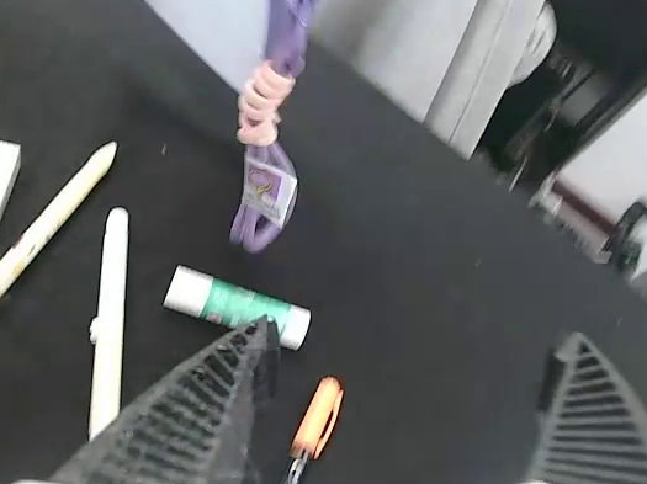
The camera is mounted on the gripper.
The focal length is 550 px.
Depth comparison of the orange pen at [314, 421] and the spot at [79, 64]: the farther is the spot at [79, 64].
Of the glue stick at [238, 306] and the spot at [197, 201], nearest the camera position is the glue stick at [238, 306].
Looking at the spot at [9, 227] and the spot at [455, 225], the camera sits closer to the spot at [9, 227].
Comparing the spot at [626, 339] and the spot at [84, 318], the smaller distance from the camera belongs to the spot at [84, 318].
The scene depth at the spot at [72, 62] is 38cm.
